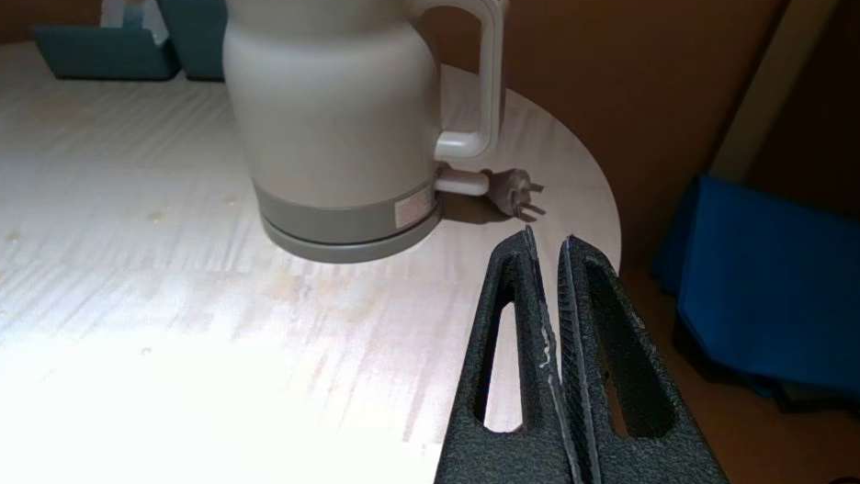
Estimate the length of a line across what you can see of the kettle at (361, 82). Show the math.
Physical span ≈ 17.6 cm
Edges: (235, 115), (503, 45)
Apparent span = sqrt((503 - 235)^2 + (115 - 45)^2) = 277 px
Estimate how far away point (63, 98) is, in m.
0.586
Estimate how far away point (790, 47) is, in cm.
70.4
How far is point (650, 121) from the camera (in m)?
0.805
